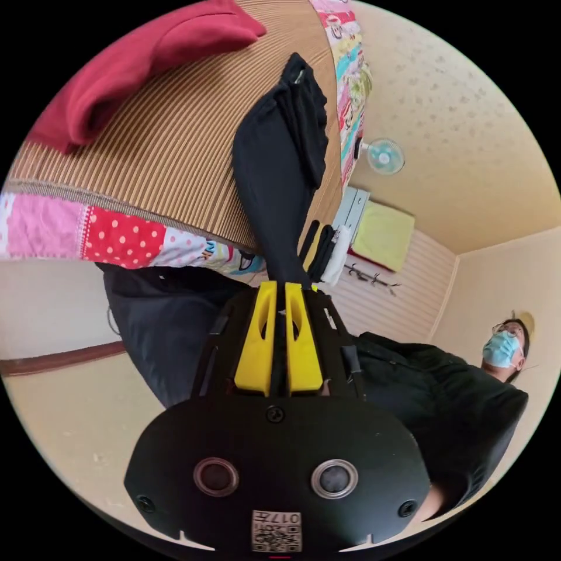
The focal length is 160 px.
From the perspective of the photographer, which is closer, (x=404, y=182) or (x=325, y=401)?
(x=325, y=401)

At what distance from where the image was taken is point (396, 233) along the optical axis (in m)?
2.21

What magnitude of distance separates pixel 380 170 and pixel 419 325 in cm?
272.8

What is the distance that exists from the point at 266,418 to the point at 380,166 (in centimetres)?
195.7

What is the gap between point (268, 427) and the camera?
0.04 meters

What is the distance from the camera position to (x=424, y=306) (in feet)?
7.75

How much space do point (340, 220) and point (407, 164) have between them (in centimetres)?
126.6

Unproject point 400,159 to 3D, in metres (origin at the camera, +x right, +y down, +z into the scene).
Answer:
(1.106, -1.189, 1.009)

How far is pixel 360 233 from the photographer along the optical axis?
94.07 inches

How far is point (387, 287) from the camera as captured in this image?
8.290ft

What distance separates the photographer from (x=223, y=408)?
0.154ft

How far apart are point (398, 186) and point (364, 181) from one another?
0.53 meters

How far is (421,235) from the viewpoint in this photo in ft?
7.59

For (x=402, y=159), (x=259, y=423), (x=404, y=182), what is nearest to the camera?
(x=259, y=423)

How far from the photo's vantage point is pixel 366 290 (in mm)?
2633

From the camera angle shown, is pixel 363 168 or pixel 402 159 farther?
pixel 363 168

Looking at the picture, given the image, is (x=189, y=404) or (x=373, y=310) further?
(x=373, y=310)

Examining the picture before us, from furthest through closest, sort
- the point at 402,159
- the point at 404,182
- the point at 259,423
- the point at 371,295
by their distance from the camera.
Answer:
1. the point at 371,295
2. the point at 404,182
3. the point at 402,159
4. the point at 259,423

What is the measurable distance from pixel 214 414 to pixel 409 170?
2.43m

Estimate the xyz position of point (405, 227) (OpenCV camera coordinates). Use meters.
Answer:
(2.032, -0.980, 2.147)

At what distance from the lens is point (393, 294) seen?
251.0 centimetres

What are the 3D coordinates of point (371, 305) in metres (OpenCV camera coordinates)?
(1.575, 0.324, 2.626)

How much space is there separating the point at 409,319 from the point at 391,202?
2.08 m
